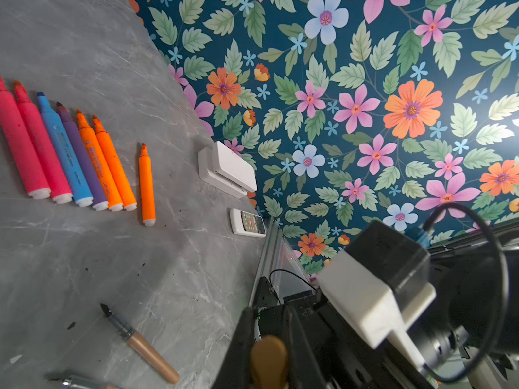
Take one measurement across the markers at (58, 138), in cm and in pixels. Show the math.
True size ≈ 12.5 cm
Edges: (39, 92), (86, 206)
Size in pixels = √((86 - 39)² + (206 - 92)²) = 123 px
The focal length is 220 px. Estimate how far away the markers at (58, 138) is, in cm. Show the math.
Distance from the camera = focal length × true size / size in pixels = 220 × 12.5 / 123 = 22.4 cm
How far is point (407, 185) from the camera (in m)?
0.58
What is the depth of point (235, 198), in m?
0.54
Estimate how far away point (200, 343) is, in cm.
30.6
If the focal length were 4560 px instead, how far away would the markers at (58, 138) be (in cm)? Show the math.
Distance from the camera = focal length × true size / size in pixels = 4560 × 12.5 / 123 = 463.4 cm
